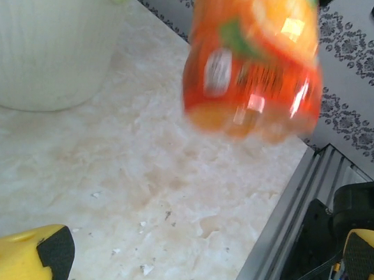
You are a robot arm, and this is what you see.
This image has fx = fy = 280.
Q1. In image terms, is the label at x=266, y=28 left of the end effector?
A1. no

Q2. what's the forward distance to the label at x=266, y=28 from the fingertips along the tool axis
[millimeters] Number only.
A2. 47

